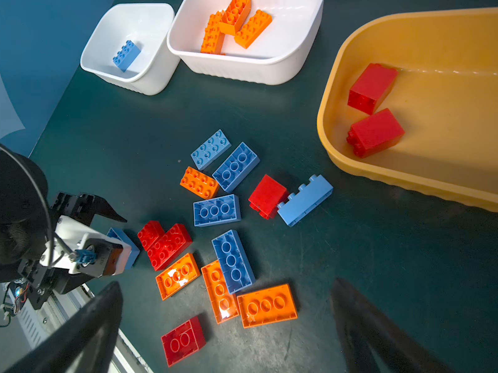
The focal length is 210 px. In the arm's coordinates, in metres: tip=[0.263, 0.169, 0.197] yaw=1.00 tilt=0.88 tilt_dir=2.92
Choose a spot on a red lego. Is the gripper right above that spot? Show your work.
Red lego: pixel (370, 89)
Spot straight below the gripper: (279, 275)
Offset right in the picture ≈ 0.127 m
Offset up in the picture ≈ 0.192 m
Picture right, in the arm's axes = (cos(yaw), sin(yaw)) = (cos(1.00), sin(1.00)) = (0.540, 0.841)
Picture up, in the arm's axes = (-sin(yaw), cos(yaw)) = (-0.841, 0.540)
Move = offset right × picture right + offset up × picture up = 0.127 × (0.540, 0.841) + 0.192 × (-0.841, 0.540) = (-0.093, 0.210) m
Target = tip + move = (0.263, 0.169) + (-0.093, 0.210) = (0.170, 0.379) m
Length of the move = √((-0.093)² + 0.210²) = 0.230 m
Lined up (within 0.02 m)? 0.230 ≥ 0.02, so no
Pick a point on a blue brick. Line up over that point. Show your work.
Blue brick: pixel (235, 267)
Spot straight below the gripper: (279, 275)
Offset right in the picture ≈ -0.052 m
Offset up in the picture ≈ 0.007 m
Picture right, in the arm's axes = (cos(yaw), sin(yaw)) = (cos(1.00), sin(1.00)) = (0.540, 0.841)
Picture up, in the arm's axes = (-sin(yaw), cos(yaw)) = (-0.841, 0.540)
Move = offset right × picture right + offset up × picture up = -0.052 × (0.540, 0.841) + 0.007 × (-0.841, 0.540) = (-0.034, -0.040) m
Target = tip + move = (0.263, 0.169) + (-0.034, -0.040) = (0.229, 0.129) m
Length of the move = √((-0.034)² + (-0.040)²) = 0.052 m
Already lined up (within 0.02 m)? 0.052 ≥ 0.02, so no
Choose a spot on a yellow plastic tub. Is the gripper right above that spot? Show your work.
Yellow plastic tub: pixel (451, 100)
Spot straight below the gripper: (279, 275)
Offset right in the picture ≈ 0.207 m
Offset up in the picture ≈ 0.175 m
Picture right, in the arm's axes = (cos(yaw), sin(yaw)) = (cos(1.00), sin(1.00)) = (0.540, 0.841)
Picture up, in the arm's axes = (-sin(yaw), cos(yaw)) = (-0.841, 0.540)
Move = offset right × picture right + offset up × picture up = 0.207 × (0.540, 0.841) + 0.175 × (-0.841, 0.540) = (-0.035, 0.269) m
Target = tip + move = (0.263, 0.169) + (-0.035, 0.269) = (0.228, 0.438) m
Length of the move = √((-0.035)² + 0.269²) = 0.271 m
Lined up (within 0.02 m)? 0.271 ≥ 0.02, so no
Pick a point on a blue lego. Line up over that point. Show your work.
Blue lego: pixel (302, 202)
Spot straight below the gripper: (279, 275)
Offset right in the picture ≈ 0.037 m
Offset up in the picture ≈ 0.075 m
Picture right, in the arm's axes = (cos(yaw), sin(yaw)) = (cos(1.00), sin(1.00)) = (0.540, 0.841)
Picture up, in the arm's axes = (-sin(yaw), cos(yaw)) = (-0.841, 0.540)
Move = offset right × picture right + offset up × picture up = 0.037 × (0.540, 0.841) + 0.075 × (-0.841, 0.540) = (-0.043, 0.072) m
Target = tip + move = (0.263, 0.169) + (-0.043, 0.072) = (0.220, 0.241) m
Length of the move = √((-0.043)² + 0.072²) = 0.084 m
Already lined up (within 0.02 m)? 0.084 ≥ 0.02, so no
